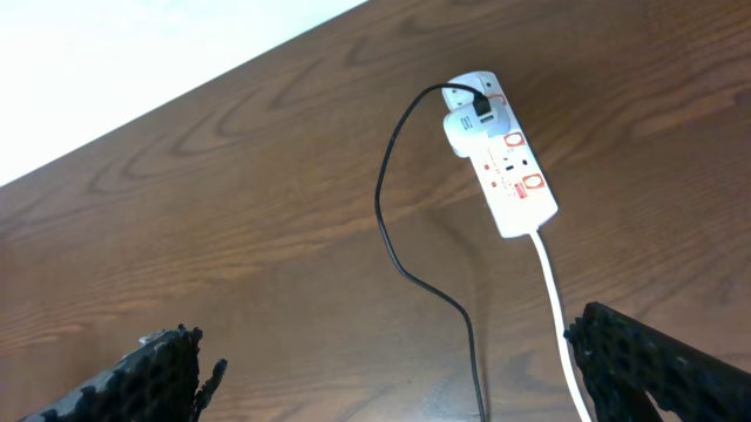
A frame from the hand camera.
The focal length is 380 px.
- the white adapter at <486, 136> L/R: right
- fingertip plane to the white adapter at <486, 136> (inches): 13
